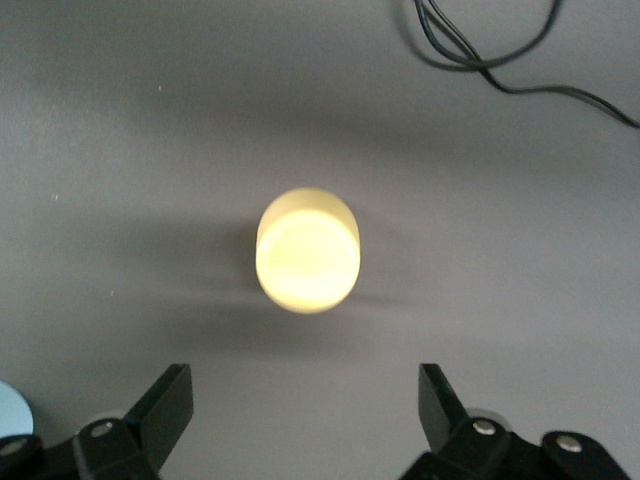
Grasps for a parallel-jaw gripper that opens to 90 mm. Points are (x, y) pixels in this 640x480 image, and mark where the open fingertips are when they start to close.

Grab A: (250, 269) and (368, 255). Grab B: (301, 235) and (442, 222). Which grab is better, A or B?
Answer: A

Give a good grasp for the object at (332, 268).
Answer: [[243, 257], [371, 253]]

